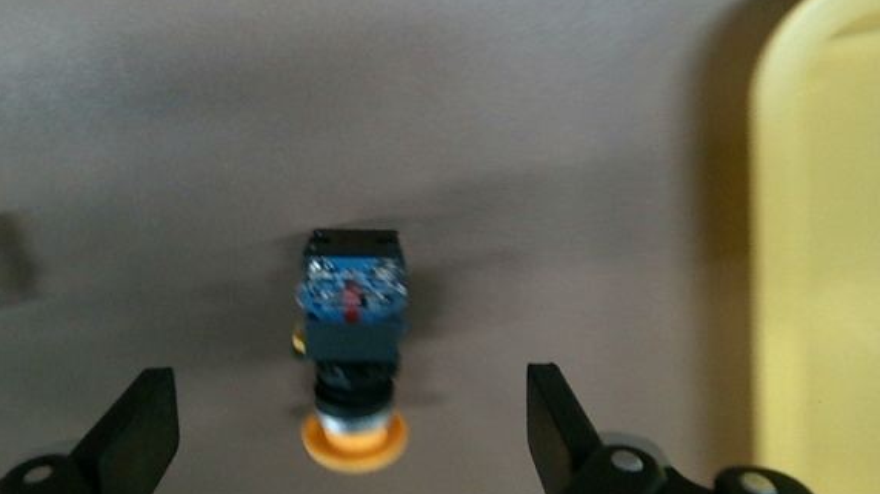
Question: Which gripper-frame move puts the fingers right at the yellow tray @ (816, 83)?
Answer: right 0.159 m, up 0.081 m, forward 0.050 m

